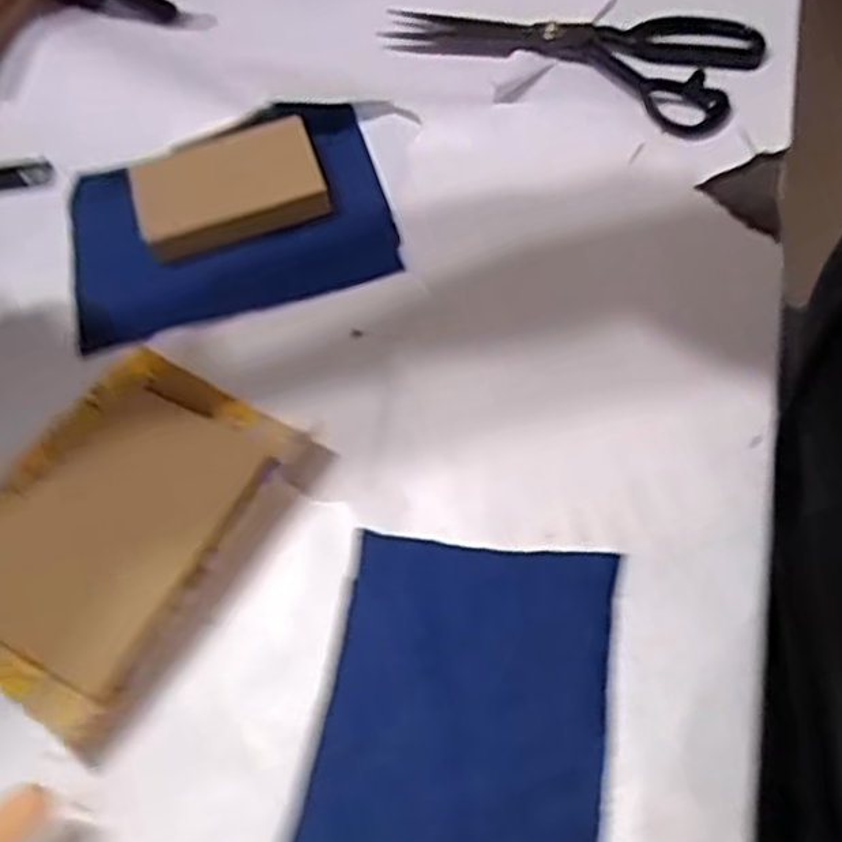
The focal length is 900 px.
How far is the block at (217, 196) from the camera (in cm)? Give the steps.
Edges: (135, 218), (320, 164)
Physical size across the view ≈ 11.3 cm
Apparent size = sqrt((320 - 135)^2 + (218 - 164)^2) = 193 px
Depth = focal length * physical size / apparent size = 900 * 11.3 / 193 = 52.7 cm
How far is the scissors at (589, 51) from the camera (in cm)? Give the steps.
Edges: (387, 42), (767, 49)
Physical size across the view ≈ 24.7 cm
Apparent size = sqrt((767 - 387)^2 + (49 - 42)^2) = 380 px
Depth = focal length * physical size / apparent size = 900 * 24.7 / 380 = 58.5 cm
